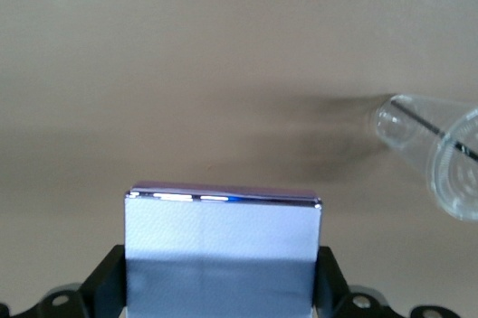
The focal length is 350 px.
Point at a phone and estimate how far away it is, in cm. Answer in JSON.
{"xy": [221, 258], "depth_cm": 13.2}
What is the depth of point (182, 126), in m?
0.382
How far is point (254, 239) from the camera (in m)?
0.131
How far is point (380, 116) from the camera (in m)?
0.405
